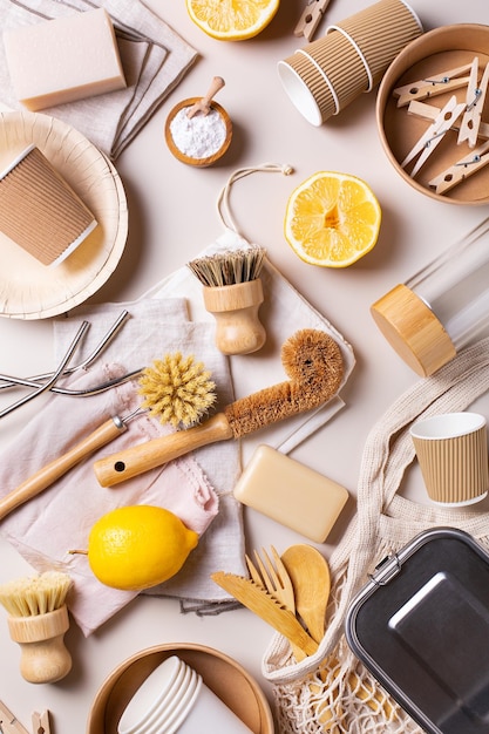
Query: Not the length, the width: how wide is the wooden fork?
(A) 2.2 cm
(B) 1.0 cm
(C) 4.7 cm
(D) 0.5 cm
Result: (A) 2.2 cm
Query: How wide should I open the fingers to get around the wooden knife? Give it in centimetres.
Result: 2.0 cm.
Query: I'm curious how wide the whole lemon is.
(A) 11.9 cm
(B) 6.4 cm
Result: (B) 6.4 cm
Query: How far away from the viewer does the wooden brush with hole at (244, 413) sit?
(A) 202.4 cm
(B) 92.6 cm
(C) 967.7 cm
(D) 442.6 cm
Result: (B) 92.6 cm
